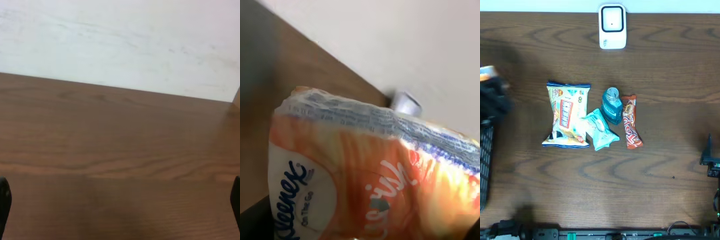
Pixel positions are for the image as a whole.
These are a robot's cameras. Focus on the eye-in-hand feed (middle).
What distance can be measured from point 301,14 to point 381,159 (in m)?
0.598

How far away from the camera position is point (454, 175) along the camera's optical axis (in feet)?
0.204

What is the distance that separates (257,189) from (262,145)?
81 millimetres

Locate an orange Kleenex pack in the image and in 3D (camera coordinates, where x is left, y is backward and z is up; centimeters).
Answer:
(375,180), at (-0.4, -6.2, -1.7)

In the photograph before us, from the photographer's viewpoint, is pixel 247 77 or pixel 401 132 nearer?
pixel 401 132

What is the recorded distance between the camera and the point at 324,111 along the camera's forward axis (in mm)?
65

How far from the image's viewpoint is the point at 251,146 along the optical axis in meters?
0.409

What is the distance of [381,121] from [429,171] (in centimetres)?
2.0

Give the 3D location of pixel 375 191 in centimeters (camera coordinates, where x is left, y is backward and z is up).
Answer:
(-0.5, -6.3, -2.1)

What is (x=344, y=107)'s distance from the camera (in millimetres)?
69

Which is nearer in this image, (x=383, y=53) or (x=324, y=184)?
(x=324, y=184)

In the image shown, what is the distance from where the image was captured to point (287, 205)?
68 millimetres

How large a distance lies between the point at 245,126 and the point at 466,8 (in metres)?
0.507

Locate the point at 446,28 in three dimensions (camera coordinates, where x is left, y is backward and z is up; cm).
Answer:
(-19.8, -49.7, 20.9)

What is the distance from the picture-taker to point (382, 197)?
64 mm

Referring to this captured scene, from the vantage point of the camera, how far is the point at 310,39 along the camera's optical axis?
23.84 inches

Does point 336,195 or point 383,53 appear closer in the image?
point 336,195

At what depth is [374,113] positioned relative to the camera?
0.070 m
